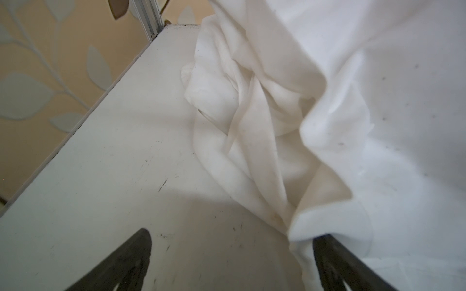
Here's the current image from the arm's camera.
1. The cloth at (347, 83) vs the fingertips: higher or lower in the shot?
The cloth at (347, 83) is higher in the shot.
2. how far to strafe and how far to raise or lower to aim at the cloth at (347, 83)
In the plane perpendicular to the gripper's axis, the tool must move to align with the cloth at (347, 83) by 6.0 centimeters to the right and 7.7 centimeters up.
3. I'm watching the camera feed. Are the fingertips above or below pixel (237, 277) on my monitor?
In the picture, the fingertips are above pixel (237, 277).
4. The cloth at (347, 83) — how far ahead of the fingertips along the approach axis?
Along where the gripper points, the separation between its tips and the cloth at (347, 83) is 2.6 centimeters.
